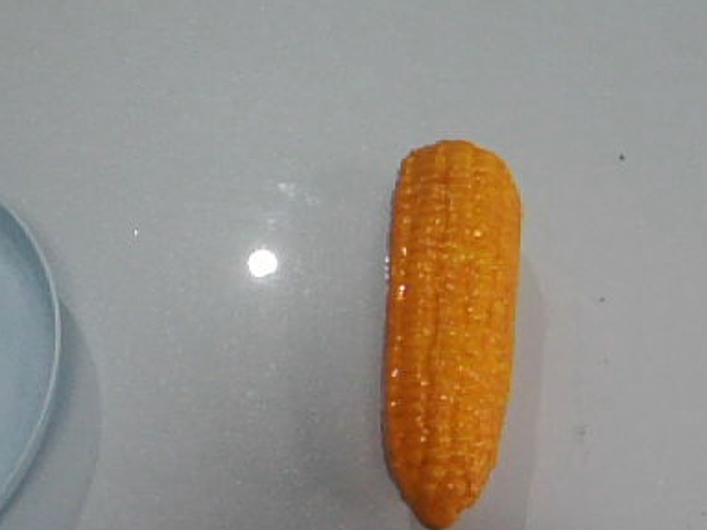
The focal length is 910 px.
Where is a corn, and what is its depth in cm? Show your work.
Pixel: (453, 331)
Edge pixels: (385, 334), (516, 339)
Span in the image = √((516 - 385)² + (339 - 334)²) = 131 px
Actual span ≈ 4.3 cm
Depth = focal length · actual span / span in the image = 910 · 4.3 / 131 = 29.9 cm
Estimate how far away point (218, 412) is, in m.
0.321
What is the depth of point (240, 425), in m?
0.319
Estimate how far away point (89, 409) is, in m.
0.324
